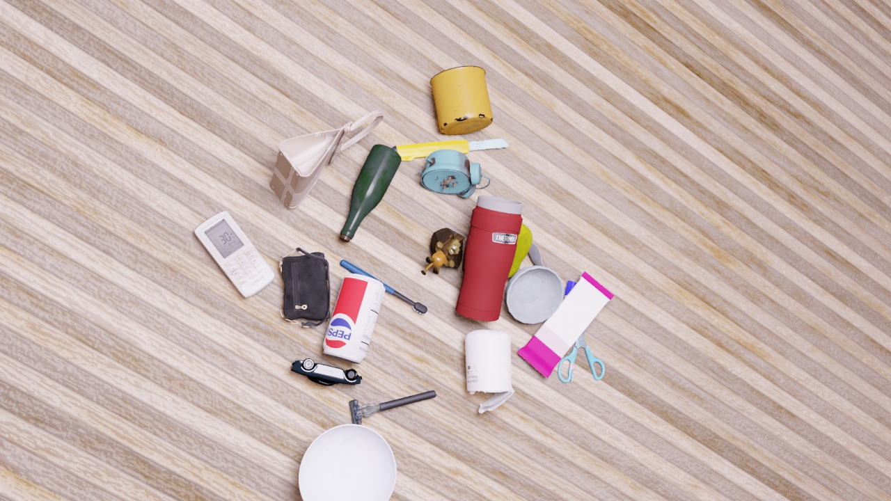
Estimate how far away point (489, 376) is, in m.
1.03
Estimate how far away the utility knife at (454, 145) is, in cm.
115.3
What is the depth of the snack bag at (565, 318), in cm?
113.8
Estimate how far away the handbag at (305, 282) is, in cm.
101.5
